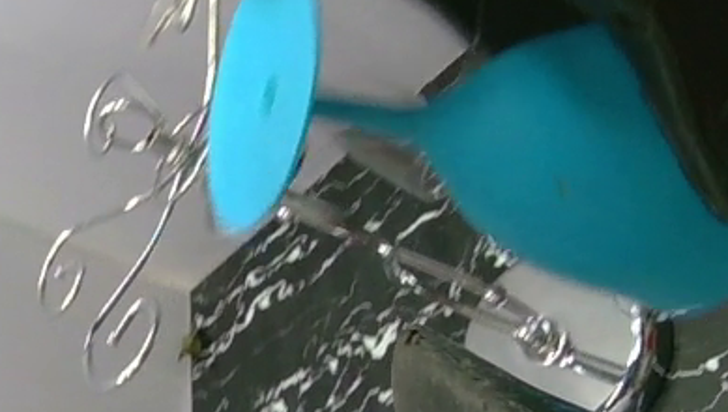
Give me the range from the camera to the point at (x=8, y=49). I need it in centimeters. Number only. 71.8
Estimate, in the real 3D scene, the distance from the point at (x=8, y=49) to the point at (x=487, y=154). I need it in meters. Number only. 0.611
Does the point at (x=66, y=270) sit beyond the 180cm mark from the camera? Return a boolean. False
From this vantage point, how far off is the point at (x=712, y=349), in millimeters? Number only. 529
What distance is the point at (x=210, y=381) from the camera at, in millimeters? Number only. 904
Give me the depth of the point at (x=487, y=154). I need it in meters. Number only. 0.247
